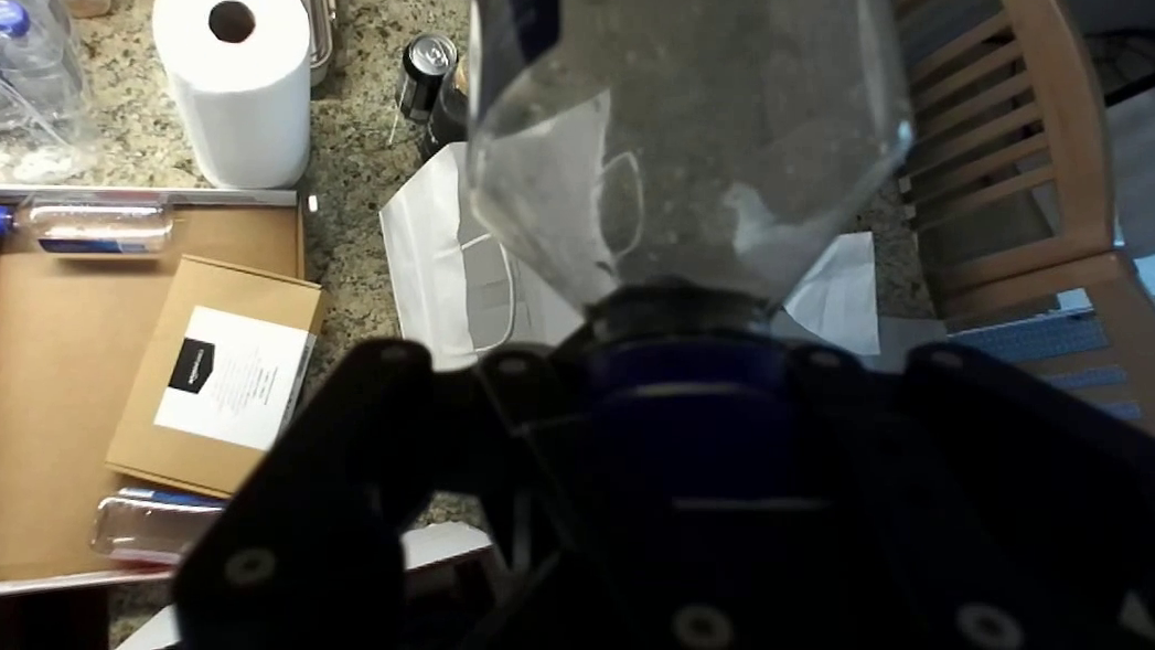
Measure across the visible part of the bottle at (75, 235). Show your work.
Actual size ≈ 6.1 cm
Edges: (74, 256), (77, 200)
Size in the image = sqrt((77 - 74)^2 + (256 - 200)^2) = 56 px
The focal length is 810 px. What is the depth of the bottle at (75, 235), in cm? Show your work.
Depth = focal length * actual size / size in the image = 810 * 6.1 / 56 = 88.2 cm
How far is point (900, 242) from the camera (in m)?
1.005
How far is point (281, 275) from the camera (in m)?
0.894
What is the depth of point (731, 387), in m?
0.115
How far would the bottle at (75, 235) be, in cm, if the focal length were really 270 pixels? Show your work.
Depth = focal length * actual size / size in the image = 270 * 6.1 / 56 = 29.4 cm
